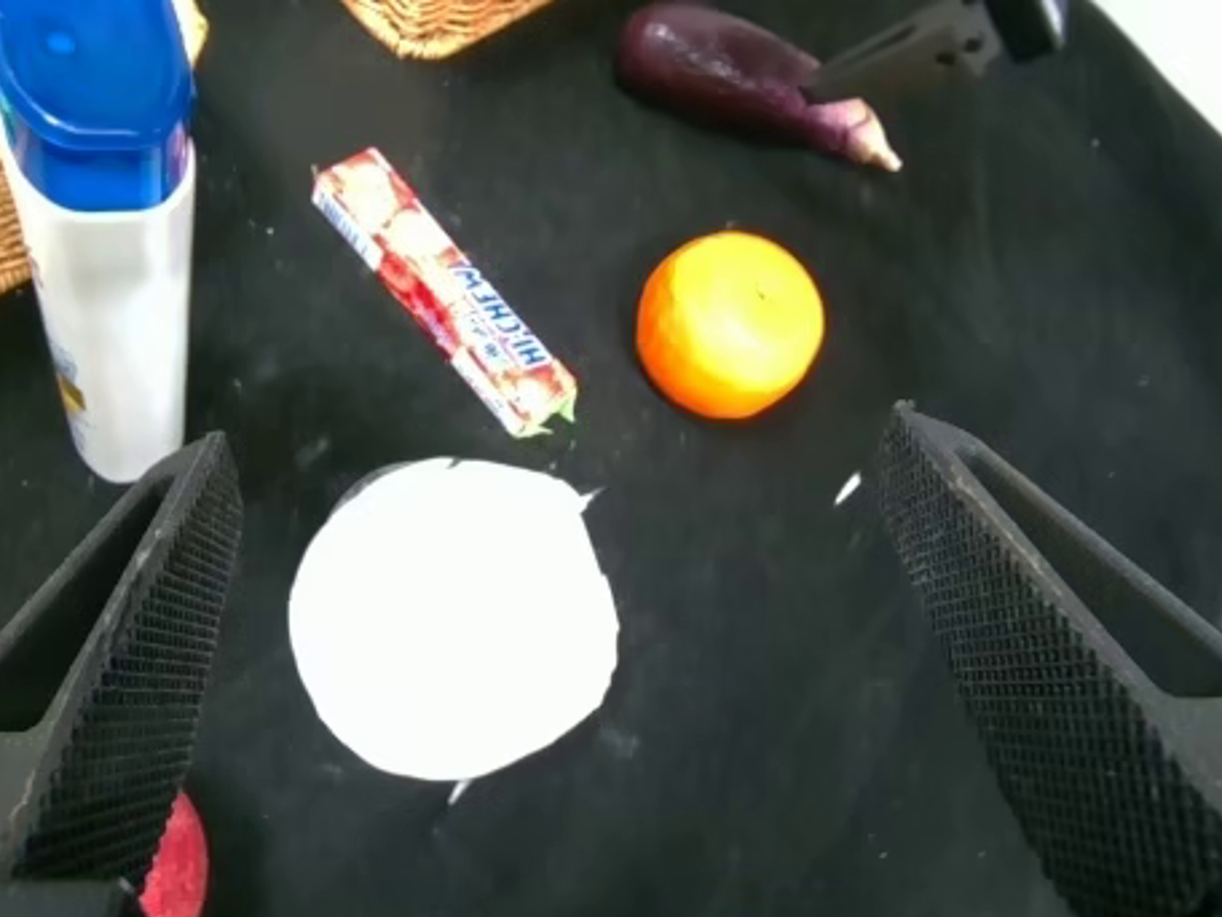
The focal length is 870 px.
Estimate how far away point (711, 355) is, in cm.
33.2
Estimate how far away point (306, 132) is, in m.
0.35
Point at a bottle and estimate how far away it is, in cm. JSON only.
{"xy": [89, 63], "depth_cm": 14.5}
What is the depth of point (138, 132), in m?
0.14
